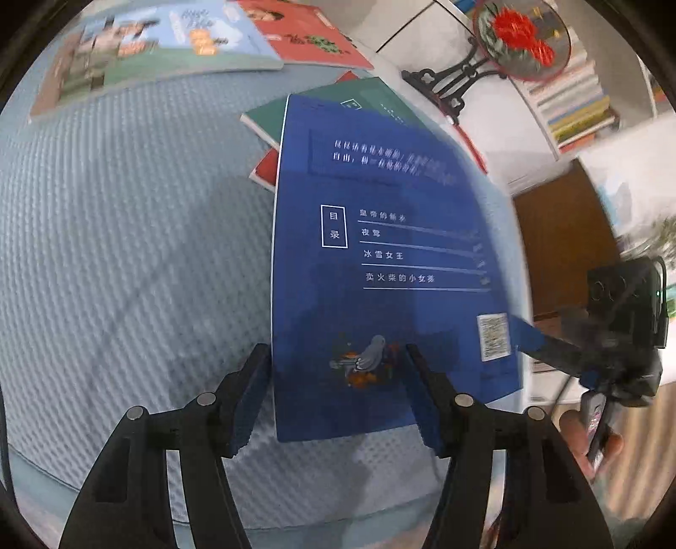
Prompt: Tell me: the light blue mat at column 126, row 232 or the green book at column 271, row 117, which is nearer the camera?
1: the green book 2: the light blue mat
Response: 2

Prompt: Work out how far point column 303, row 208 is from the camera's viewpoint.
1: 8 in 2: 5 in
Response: 2

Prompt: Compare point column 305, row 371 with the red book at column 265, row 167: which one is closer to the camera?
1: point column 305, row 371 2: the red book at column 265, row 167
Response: 1

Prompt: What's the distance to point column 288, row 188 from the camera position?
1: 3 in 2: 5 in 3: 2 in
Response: 2

